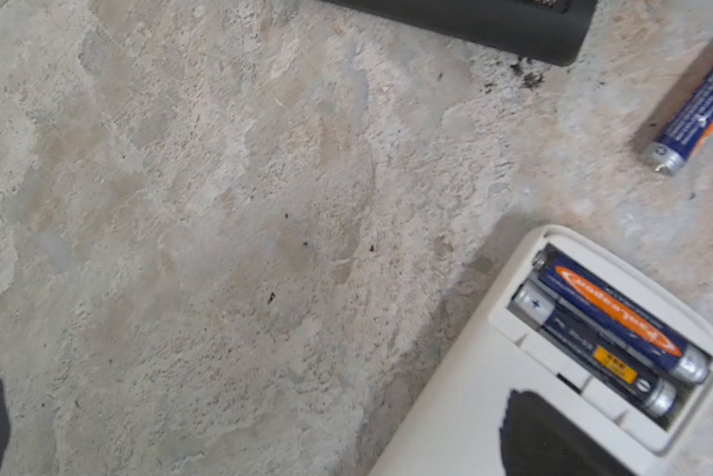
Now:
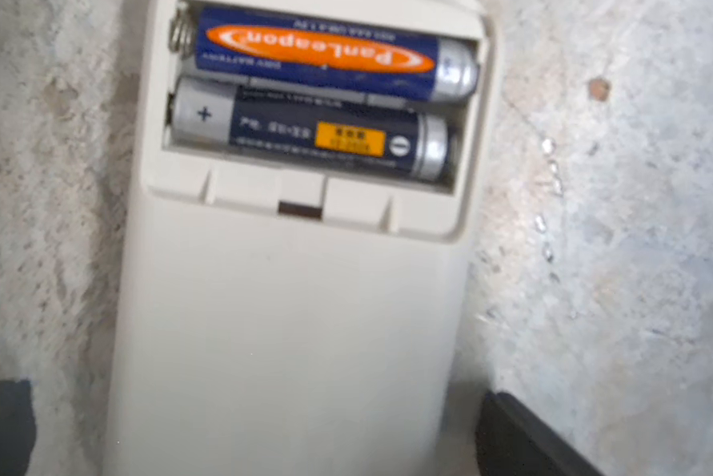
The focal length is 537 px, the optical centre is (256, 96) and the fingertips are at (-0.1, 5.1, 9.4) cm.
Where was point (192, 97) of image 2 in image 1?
[531, 292]
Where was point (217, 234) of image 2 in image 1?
[518, 367]
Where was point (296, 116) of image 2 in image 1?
[587, 335]
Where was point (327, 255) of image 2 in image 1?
[578, 416]
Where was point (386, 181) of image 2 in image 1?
[627, 400]
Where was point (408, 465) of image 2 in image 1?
out of view
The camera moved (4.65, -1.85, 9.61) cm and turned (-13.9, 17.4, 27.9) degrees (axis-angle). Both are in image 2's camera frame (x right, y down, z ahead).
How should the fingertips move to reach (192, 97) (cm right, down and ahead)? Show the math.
Match in image 1: (531, 292)
Lens distortion: small
Corrected for the turn = (531, 292) rotated by (13.9, -17.4, -27.9) degrees = (369, 52)
Shift in x = 369 − 192 = 177 px
Pixels from centre = 369 − 256 = 113 px
Depth = (focal length × move right − pixels from centre × move ahead) / shift = (537 × 4.65 − 113 × 9.61) / 177 = (2497.05 − 1085.93) / 177 = 1411.12 / 177 = 8.0 cm
Right of the camera = (x − centre x) × depth / focal length = (192 − 256) × 8.0 / 537 = -1.0 cm
Down from the camera = (y − centre y) × depth / focal length = (97 − 96) × 8.0 / 537 = 0.0 cm
From the fingertips = (right, down, depth) − fingertips = (-1.0, 0.0, 8.0) − (-0.1, 5.1, 9.4) = (-0.9, -5.1, -1.4) cm
Between the fingers? no
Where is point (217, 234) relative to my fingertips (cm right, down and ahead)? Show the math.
Match in image 1: (518, 367)
Lens distortion: small
Corrected for the turn = (518, 367) rotated by (13.9, -17.4, -27.9) degrees = (383, 113)
Shift in x = 383 − 217 = 166 px
Pixels from centre = 383 − 256 = 127 px
Depth = (focal length × move right − pixels from centre × move ahead) / shift = (537 × 4.65 − 127 × 9.61) / 166 = (2497.05 − 1220.47) / 166 = 1276.58 / 166 = 7.7 cm
Right of the camera ≈ -0.6 cm
Down from the camera ≈ 1.8 cm
From the fingertips = (right, down, depth) − fingertips = (-0.6, 1.8, 7.7) − (-0.1, 5.1, 9.4) = (-0.5, -3.3, -1.7) cm
Between the fingers? no
